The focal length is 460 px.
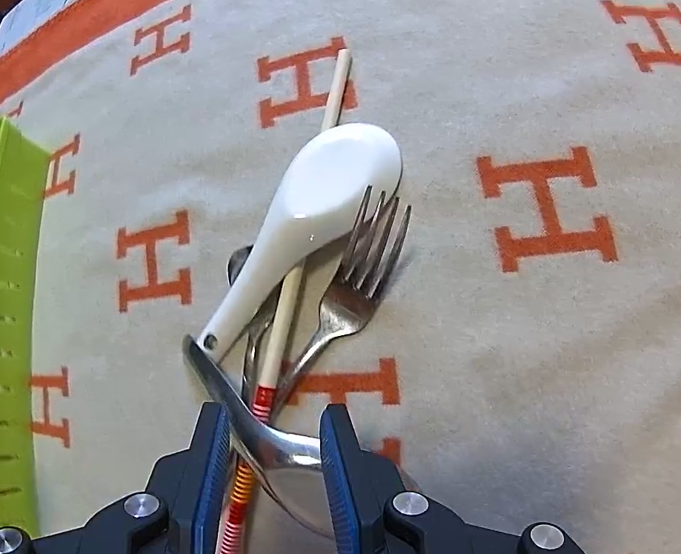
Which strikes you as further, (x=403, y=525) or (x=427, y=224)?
(x=427, y=224)

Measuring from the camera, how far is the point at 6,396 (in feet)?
0.655

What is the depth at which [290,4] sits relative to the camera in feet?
0.691

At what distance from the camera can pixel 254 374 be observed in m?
0.173

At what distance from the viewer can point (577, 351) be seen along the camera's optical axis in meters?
0.141

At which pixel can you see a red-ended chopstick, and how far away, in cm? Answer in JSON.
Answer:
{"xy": [289, 311], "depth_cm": 17.0}

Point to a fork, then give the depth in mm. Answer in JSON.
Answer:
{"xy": [363, 266], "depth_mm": 168}

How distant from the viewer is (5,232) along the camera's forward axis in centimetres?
21.3

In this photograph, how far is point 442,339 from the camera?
0.515 ft

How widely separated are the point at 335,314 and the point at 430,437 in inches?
2.24

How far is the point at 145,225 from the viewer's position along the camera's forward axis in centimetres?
21.0

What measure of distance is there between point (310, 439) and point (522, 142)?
0.134 m

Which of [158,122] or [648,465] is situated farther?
[158,122]

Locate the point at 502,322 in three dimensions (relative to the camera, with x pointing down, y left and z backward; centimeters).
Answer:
(1.5, -5.7, -15.2)

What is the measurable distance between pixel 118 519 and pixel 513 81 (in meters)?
0.194

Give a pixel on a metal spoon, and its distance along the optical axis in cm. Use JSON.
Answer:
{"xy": [289, 459], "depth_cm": 14.2}

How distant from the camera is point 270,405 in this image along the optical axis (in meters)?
0.162

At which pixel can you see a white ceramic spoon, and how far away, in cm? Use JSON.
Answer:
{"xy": [326, 185], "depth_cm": 16.5}

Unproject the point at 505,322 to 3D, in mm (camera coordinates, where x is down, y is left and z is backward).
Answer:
(15, -58, -151)

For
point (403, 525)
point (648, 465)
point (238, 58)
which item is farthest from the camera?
point (238, 58)

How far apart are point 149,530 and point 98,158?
0.230m

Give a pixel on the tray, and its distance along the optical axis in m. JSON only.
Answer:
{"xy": [15, 274], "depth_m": 0.218}
